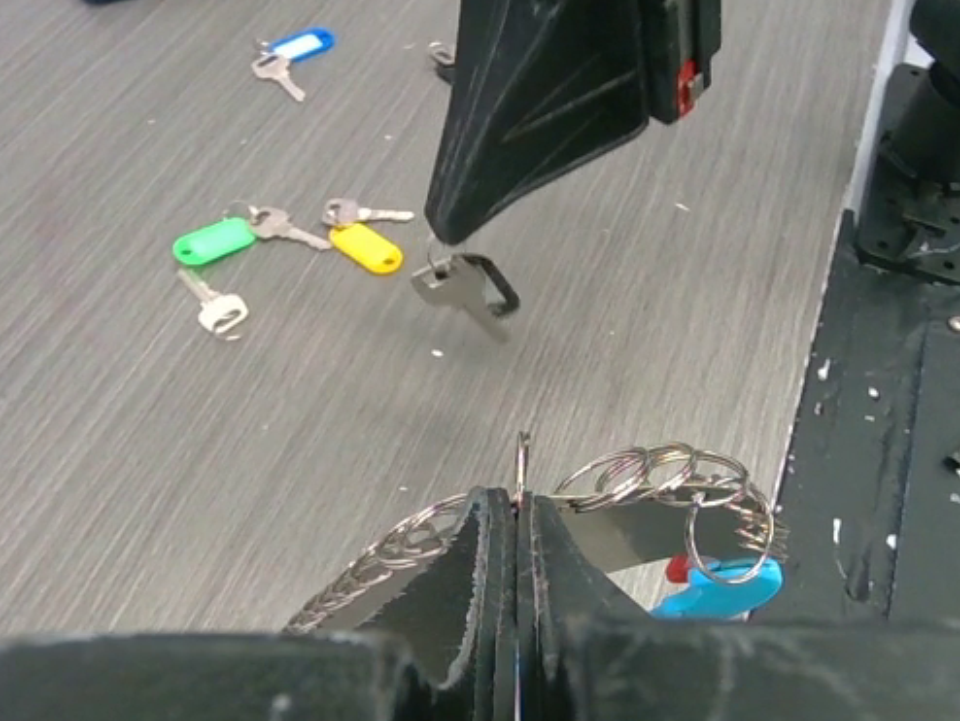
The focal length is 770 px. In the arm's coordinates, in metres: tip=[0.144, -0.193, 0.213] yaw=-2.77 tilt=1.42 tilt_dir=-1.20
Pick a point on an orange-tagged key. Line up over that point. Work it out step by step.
Orange-tagged key: at (354, 241)
Spot straight below the gripper: (498, 701)
Gap right in the picture ~ -0.087 m
Gap up in the picture ~ 0.248 m
Picture right, in the arm's axes = (cos(yaw), sin(yaw)) = (cos(-2.77), sin(-2.77)) = (-0.932, -0.363)
Picture up, in the arm's axes = (-sin(yaw), cos(yaw)) = (0.363, -0.932)
Move = gap right * picture right + gap up * picture up = -0.087 * (-0.932, -0.363) + 0.248 * (0.363, -0.932) = (0.171, -0.200) m
New position = tip + move = (0.144, -0.193) + (0.171, -0.200) = (0.315, -0.393) m
Distance to move = sqrt(0.171**2 + (-0.200)**2) = 0.263 m
Lined up before the move (within 0.02 m)? 0.263 >= 0.02, so no
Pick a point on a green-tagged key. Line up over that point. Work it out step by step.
Green-tagged key: at (224, 238)
Spot straight below the gripper: (498, 701)
Gap right in the picture ~ -0.161 m
Gap up in the picture ~ 0.246 m
Picture right, in the arm's axes = (cos(yaw), sin(yaw)) = (cos(-2.77), sin(-2.77)) = (-0.932, -0.363)
Picture up, in the arm's axes = (-sin(yaw), cos(yaw)) = (0.363, -0.932)
Move = gap right * picture right + gap up * picture up = -0.161 * (-0.932, -0.363) + 0.246 * (0.363, -0.932) = (0.239, -0.171) m
New position = tip + move = (0.144, -0.193) + (0.239, -0.171) = (0.383, -0.364) m
Distance to move = sqrt(0.239**2 + (-0.171)**2) = 0.294 m
Lined up before the move (within 0.02 m)? 0.294 >= 0.02, so no
